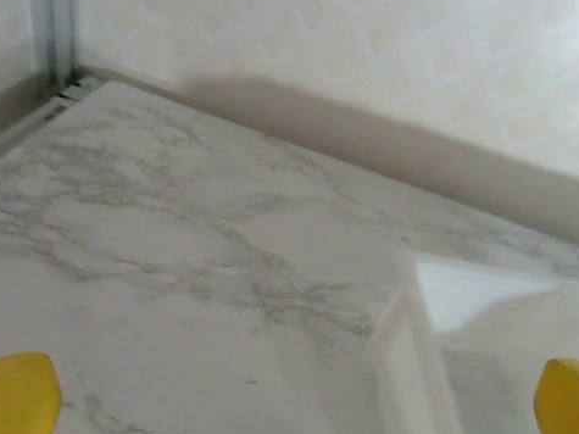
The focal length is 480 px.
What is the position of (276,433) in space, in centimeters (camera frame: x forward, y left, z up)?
(26.4, 0.7, -12.2)

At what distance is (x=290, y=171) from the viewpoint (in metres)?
0.462

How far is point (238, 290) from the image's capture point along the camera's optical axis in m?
0.335

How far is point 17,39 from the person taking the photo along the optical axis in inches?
18.27

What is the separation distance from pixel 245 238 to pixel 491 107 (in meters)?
0.267

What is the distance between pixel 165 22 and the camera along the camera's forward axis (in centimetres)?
47.7

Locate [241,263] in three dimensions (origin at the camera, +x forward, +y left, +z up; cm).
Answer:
(35.5, 3.5, -3.5)

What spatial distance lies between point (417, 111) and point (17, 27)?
39.2cm

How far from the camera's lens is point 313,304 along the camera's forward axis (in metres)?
0.344

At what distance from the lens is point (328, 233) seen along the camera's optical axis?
40.6 centimetres

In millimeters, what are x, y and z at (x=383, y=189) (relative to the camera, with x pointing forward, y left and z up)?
(479, -94, 27)

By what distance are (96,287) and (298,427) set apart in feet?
0.506

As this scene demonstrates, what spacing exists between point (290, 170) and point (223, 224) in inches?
4.37

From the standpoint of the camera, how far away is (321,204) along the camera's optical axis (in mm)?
435

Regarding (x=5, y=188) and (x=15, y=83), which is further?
(x=15, y=83)

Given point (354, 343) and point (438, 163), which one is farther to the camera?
point (438, 163)

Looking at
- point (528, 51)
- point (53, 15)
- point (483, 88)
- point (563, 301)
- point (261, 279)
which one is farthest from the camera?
point (53, 15)

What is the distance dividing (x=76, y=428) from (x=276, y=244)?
193 millimetres

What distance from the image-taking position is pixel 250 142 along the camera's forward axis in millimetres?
483

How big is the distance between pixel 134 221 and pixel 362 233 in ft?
0.623

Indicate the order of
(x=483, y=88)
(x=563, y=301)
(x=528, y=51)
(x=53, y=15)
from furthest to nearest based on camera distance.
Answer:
(x=53, y=15), (x=483, y=88), (x=528, y=51), (x=563, y=301)

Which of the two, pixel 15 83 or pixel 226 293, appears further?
pixel 15 83

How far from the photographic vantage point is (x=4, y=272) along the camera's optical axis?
29.8cm
